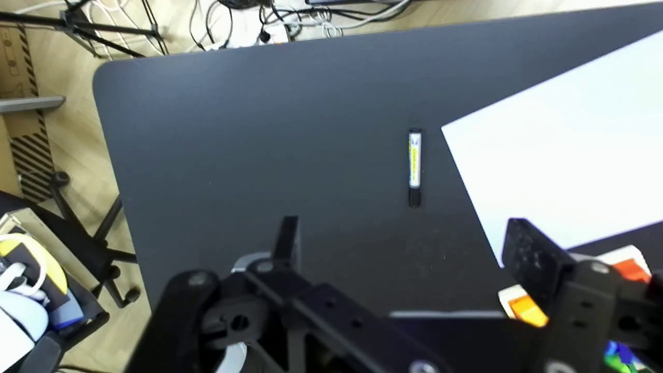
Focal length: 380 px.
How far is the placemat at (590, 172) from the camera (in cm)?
58.4
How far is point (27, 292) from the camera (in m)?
1.113
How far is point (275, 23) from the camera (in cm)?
137.5
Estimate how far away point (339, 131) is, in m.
0.613
